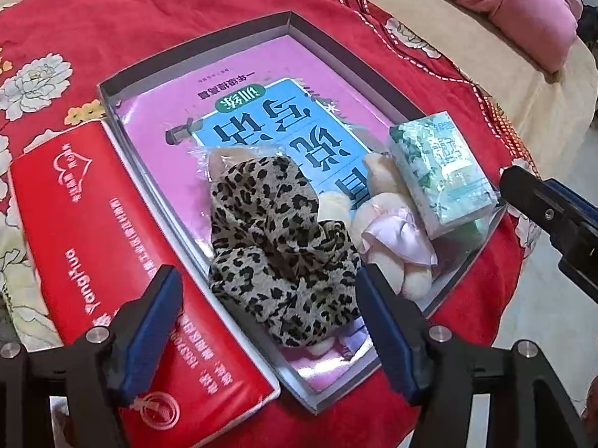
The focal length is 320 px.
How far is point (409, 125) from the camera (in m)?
0.20
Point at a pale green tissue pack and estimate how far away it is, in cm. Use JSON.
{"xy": [440, 171], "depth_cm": 18.1}
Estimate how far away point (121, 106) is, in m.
0.26
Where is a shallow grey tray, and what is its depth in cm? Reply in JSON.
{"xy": [196, 55], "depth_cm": 29.8}
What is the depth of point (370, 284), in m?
0.10
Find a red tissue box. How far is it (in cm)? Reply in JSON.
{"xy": [128, 265], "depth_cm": 12.9}
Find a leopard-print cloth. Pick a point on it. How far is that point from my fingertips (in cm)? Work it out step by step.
Where the fingertips would meet: at (270, 269), depth: about 13.1 cm
Leopard-print cloth: at (280, 244), depth: about 15.5 cm
Forward = object depth - fingertip depth = 15.5 - 13.1 = 2.4 cm
Right of the fingertips: about 0.5 cm
Down from the fingertips: about -0.6 cm
Total distance = sqrt(forward^2 + right^2 + down^2) = sqrt(2.4^2 + 0.5^2 + (-0.6)^2) = 2.5 cm
